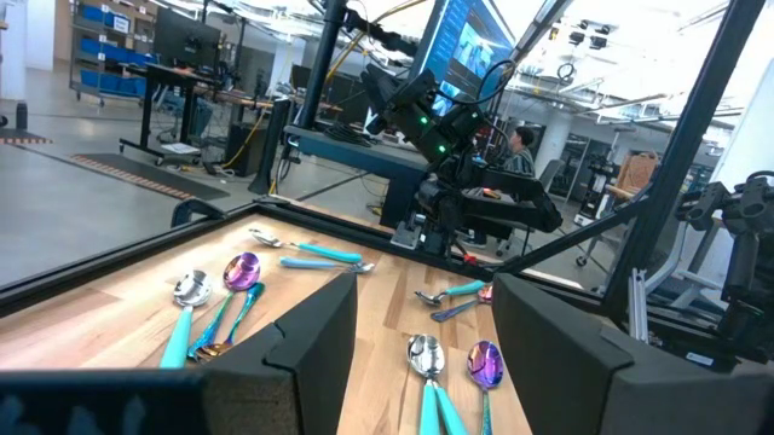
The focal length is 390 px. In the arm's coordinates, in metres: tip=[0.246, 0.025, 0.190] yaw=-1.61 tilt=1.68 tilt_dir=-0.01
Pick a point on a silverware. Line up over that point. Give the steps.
Silverware: pixel (230, 284)
Where the gripper would land: below the image
Gap right in the image ≈ -0.165 m
Gap up in the image ≈ 0.355 m
Image right, in the arm's axes = (cos(yaw), sin(yaw)) = (cos(-1.61), sin(-1.61)) = (-0.039, -0.999)
Image up, in the arm's axes = (-sin(yaw), cos(yaw)) = (0.999, -0.039)
Move = gap right × image right + gap up × image up = -0.165 × (-0.039, -0.999) + 0.355 × (0.999, -0.039) = (0.361, 0.151) m
Target = tip + move = (0.246, 0.025) + (0.361, 0.151) = (0.607, 0.176) m
Distance to move = √(0.361² + 0.151²) = 0.391 m
Lined up before moving (within 0.02 m)? 0.391 ≥ 0.02, so no
